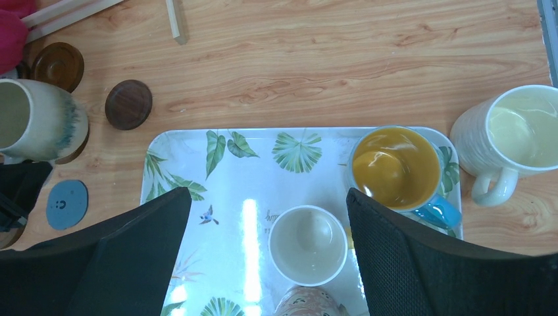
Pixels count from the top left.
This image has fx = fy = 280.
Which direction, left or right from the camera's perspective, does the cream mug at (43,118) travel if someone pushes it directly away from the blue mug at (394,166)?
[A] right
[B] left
B
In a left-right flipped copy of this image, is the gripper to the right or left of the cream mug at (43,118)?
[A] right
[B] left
B
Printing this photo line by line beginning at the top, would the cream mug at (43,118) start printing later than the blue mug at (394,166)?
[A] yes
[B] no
B
